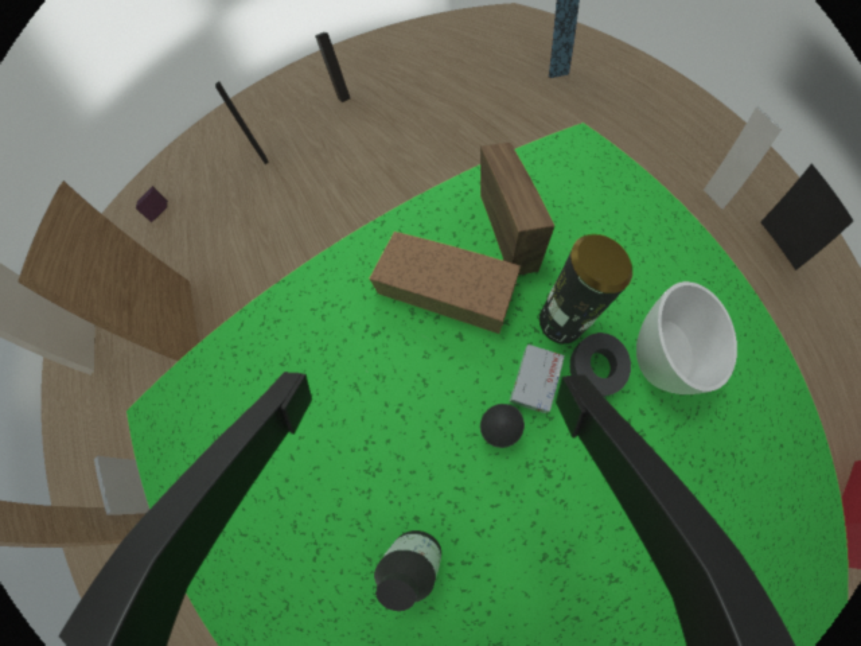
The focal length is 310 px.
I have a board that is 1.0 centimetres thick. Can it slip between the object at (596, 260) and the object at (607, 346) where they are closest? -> No.
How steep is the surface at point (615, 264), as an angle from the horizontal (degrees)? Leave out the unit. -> 0
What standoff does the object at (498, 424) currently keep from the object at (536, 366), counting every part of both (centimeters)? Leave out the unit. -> 0.5
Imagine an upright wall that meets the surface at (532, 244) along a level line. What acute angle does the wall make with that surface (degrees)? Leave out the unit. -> 0
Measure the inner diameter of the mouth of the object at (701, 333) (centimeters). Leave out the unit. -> 10.8
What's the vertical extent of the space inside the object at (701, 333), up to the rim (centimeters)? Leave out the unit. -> 6.8
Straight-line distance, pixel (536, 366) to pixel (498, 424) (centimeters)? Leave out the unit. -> 7.3
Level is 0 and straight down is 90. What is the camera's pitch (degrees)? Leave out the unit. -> 68
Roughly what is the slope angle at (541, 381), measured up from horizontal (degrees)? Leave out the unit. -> 0
